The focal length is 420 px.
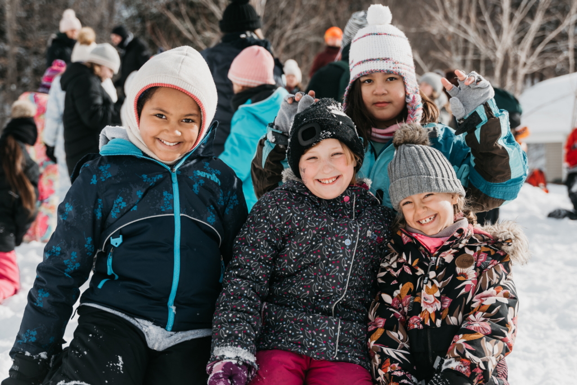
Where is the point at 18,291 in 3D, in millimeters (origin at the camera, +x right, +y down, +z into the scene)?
(-2288, 837, 3584)

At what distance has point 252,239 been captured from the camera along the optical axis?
1.87 meters

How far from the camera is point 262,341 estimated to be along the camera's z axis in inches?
71.7

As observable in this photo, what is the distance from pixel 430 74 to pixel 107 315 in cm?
541

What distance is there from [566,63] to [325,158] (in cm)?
2062

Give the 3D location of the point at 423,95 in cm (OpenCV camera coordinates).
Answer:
(79, -57, 248)

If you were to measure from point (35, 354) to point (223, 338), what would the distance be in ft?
2.46

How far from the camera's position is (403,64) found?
2.33 metres

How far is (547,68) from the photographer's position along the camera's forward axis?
21438 millimetres

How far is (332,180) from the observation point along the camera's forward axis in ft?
6.41

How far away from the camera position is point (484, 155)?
2.06 m

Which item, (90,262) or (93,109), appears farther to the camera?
(93,109)

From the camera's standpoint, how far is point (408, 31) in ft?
53.3

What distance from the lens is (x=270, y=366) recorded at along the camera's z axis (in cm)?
172

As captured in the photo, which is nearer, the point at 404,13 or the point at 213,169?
the point at 213,169

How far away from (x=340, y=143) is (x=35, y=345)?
1538mm

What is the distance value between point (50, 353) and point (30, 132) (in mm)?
3648

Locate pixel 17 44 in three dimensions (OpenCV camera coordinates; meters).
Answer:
(-9.43, -5.16, 14.70)

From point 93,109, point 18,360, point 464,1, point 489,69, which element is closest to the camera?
point 18,360

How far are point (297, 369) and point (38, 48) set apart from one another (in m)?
17.5

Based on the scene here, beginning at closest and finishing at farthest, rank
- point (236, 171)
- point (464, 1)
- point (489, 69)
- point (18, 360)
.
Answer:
point (18, 360), point (236, 171), point (464, 1), point (489, 69)

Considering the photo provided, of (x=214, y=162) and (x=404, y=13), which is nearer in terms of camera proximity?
(x=214, y=162)

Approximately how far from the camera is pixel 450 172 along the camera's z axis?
197cm
